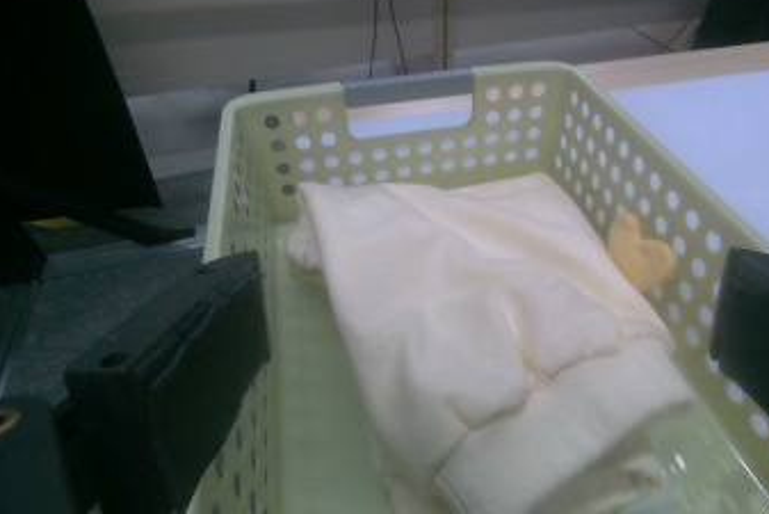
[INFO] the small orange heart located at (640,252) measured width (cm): 2.1
